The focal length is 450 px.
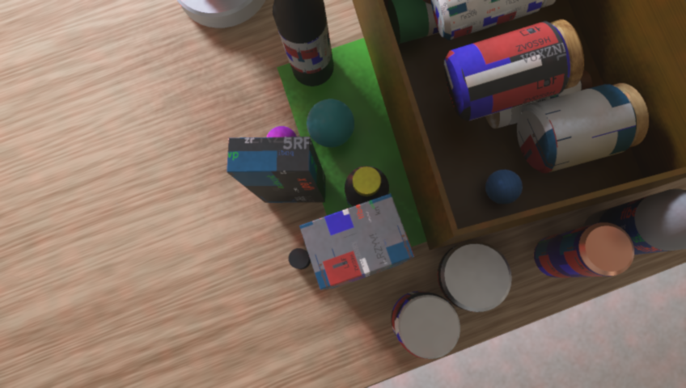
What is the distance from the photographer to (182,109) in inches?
25.27

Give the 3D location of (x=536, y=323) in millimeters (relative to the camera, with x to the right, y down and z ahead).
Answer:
(576, 386, 1329)

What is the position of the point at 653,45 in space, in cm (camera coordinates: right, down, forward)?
(35.2, -16.8, 50.7)

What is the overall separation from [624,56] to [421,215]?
32.0cm

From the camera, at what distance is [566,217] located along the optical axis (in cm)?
58.2

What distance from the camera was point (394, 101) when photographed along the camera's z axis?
1.767 ft

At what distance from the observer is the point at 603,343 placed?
1308 millimetres

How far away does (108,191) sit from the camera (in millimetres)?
623

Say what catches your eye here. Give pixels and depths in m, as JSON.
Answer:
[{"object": "jar", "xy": [514, 69], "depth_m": 0.480}, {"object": "bottle", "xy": [365, 185], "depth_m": 0.478}, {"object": "ball", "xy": [503, 187], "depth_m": 0.549}]

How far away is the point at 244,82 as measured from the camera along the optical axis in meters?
0.65

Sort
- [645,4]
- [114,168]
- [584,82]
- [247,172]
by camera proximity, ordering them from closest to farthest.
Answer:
[247,172] → [645,4] → [584,82] → [114,168]

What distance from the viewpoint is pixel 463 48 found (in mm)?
505

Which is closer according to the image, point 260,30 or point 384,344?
point 384,344

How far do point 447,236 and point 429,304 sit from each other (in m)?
0.08

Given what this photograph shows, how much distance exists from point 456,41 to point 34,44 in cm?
62.9

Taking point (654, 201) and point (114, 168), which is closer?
point (654, 201)

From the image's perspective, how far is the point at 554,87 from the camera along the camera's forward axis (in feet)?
1.62

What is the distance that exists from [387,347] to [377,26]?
39.0cm
